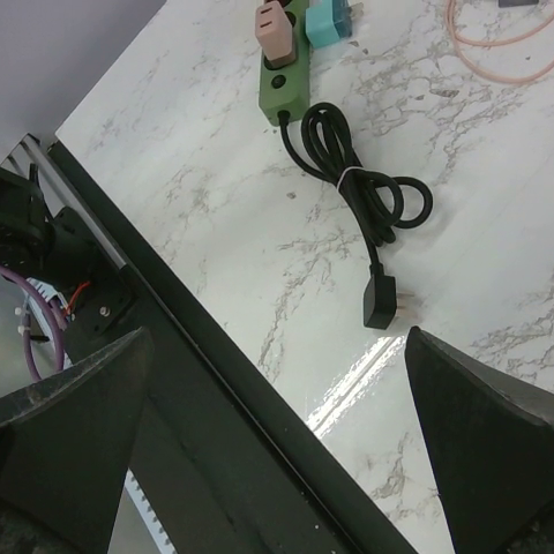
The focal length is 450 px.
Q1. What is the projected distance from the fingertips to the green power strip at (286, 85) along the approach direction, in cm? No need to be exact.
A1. 36 cm

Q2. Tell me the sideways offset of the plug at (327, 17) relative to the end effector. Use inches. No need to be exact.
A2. 2 in to the right

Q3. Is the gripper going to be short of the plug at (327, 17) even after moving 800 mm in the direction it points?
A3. No

